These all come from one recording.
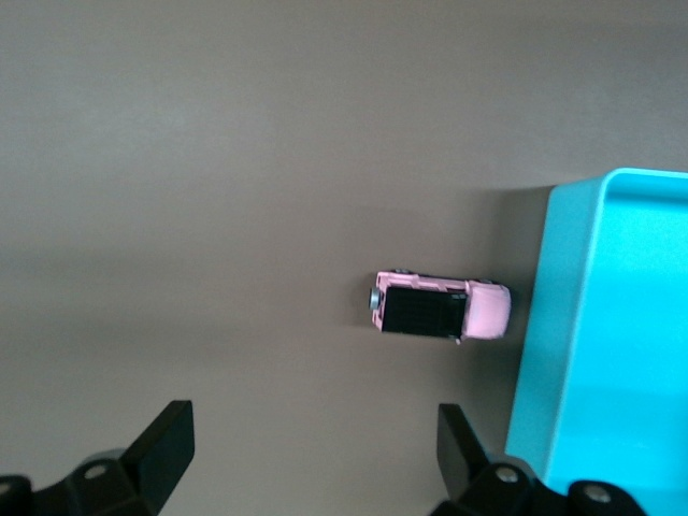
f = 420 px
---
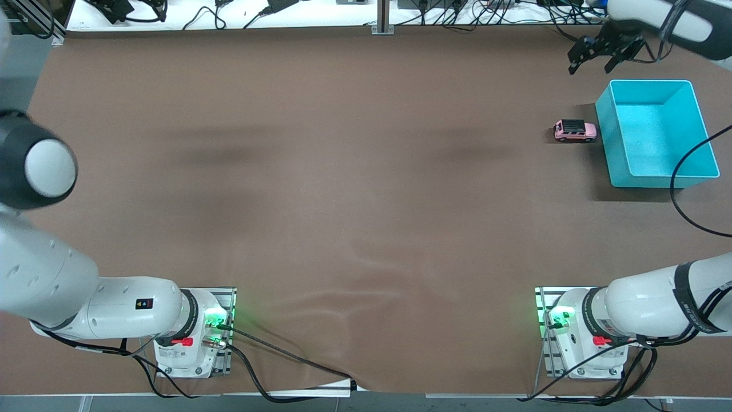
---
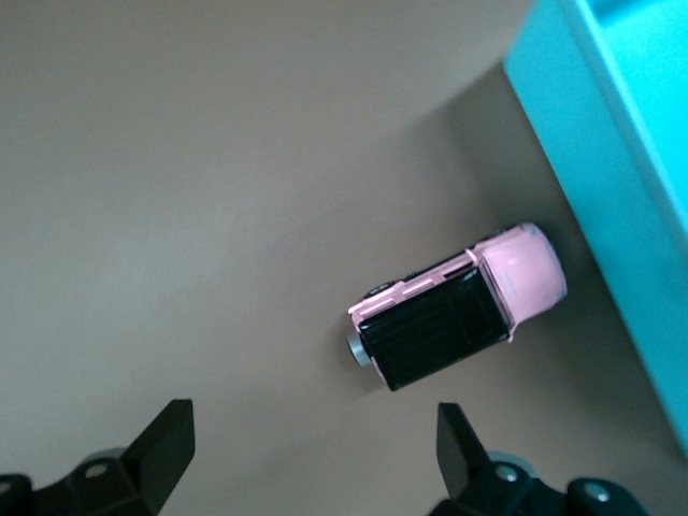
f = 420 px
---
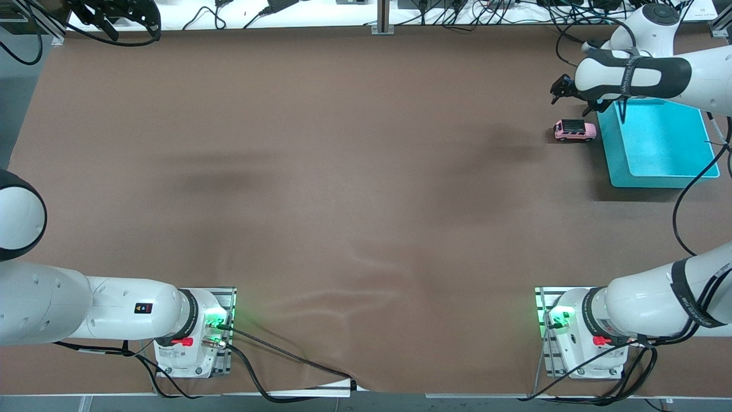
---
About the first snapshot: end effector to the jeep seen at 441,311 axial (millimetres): 196
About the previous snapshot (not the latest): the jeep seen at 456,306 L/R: right
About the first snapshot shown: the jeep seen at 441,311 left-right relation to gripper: right
